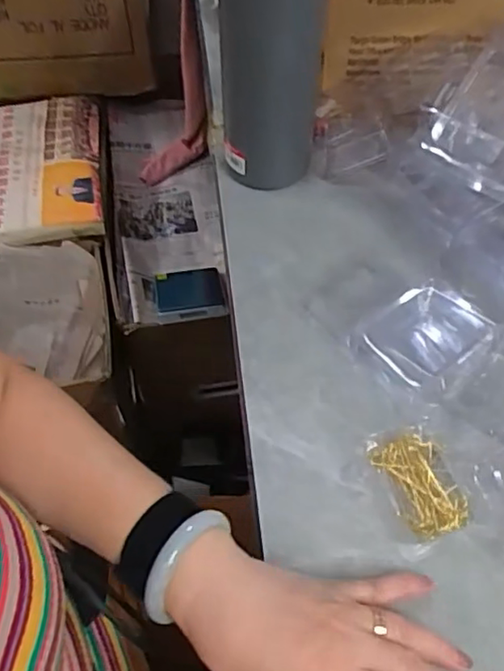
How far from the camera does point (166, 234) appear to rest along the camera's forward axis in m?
1.060

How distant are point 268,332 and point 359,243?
0.412ft

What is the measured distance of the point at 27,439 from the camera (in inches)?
14.41

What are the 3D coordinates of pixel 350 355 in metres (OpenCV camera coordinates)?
(0.077, 0.016, 0.461)

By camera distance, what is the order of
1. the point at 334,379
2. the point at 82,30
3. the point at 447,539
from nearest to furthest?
the point at 447,539, the point at 334,379, the point at 82,30

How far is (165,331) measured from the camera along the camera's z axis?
2.985 ft

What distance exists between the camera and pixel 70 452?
1.190 ft

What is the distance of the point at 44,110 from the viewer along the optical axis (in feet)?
3.765

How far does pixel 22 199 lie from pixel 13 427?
0.722 metres

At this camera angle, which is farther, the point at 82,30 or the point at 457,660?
the point at 82,30

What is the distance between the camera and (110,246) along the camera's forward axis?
1025mm

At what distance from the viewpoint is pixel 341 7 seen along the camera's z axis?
53.7 centimetres

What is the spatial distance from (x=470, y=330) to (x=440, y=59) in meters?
0.279

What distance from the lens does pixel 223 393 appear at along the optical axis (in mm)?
1114

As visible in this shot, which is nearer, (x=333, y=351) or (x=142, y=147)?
(x=333, y=351)

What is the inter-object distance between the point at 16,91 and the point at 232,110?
2.629ft

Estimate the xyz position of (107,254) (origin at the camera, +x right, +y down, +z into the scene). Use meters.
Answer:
(-0.250, -0.139, 1.021)

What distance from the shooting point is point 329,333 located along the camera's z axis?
1.561 ft

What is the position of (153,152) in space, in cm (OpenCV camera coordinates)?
(-19.2, -35.6, 116.9)

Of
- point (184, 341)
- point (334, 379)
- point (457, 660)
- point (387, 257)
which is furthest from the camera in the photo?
point (184, 341)

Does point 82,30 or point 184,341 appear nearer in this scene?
point 184,341

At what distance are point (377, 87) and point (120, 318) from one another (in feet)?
1.662

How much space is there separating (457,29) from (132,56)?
0.724 metres
